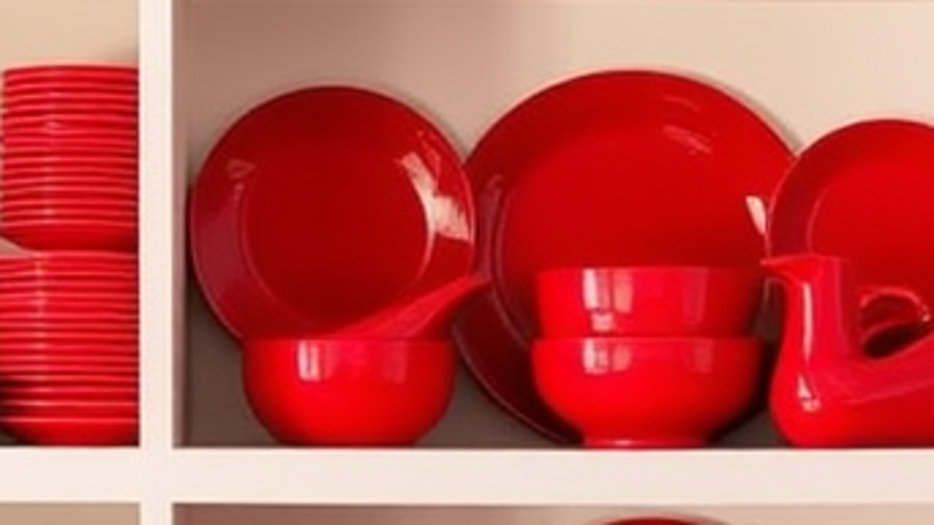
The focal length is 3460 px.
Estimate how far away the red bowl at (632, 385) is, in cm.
327.5
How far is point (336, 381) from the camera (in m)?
3.250
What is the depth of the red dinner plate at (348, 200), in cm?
351.0
